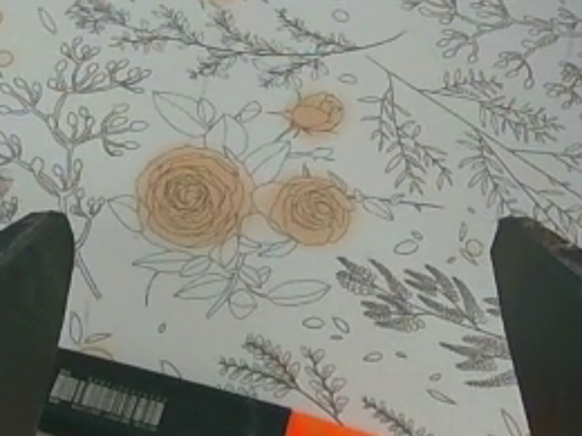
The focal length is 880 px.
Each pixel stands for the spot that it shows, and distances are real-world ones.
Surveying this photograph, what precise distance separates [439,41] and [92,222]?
0.495 ft

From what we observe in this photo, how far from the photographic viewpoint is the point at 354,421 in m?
0.27

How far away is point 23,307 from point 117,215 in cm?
16.8

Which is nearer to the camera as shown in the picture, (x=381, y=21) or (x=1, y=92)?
(x=1, y=92)

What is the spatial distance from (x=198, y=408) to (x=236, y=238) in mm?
63

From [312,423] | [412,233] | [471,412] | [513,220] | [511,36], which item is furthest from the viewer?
[511,36]

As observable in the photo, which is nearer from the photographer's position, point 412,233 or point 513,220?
point 513,220

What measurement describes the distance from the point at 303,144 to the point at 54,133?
88 mm

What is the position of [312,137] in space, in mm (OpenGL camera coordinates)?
(8, 29, -316)

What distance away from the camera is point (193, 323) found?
0.28m

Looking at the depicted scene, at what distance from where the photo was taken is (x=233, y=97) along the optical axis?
320mm

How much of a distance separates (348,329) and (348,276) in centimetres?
1.8

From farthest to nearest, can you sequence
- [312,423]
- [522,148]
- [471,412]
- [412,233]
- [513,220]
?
[522,148] > [412,233] > [471,412] > [312,423] > [513,220]

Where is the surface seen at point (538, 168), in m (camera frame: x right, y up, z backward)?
(0.090, 0.018, -0.319)

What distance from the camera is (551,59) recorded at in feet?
1.12

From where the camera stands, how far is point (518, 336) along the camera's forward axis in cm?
14.2

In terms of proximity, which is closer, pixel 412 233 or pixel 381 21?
pixel 412 233

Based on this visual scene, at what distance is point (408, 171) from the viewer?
0.31 m

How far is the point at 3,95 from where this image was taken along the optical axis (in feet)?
1.02

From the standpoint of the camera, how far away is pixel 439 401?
0.910 feet

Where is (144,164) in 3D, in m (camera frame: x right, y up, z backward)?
(-0.051, 0.019, -0.304)

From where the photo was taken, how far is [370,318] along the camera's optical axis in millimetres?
287

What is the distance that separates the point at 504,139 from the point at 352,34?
71 millimetres
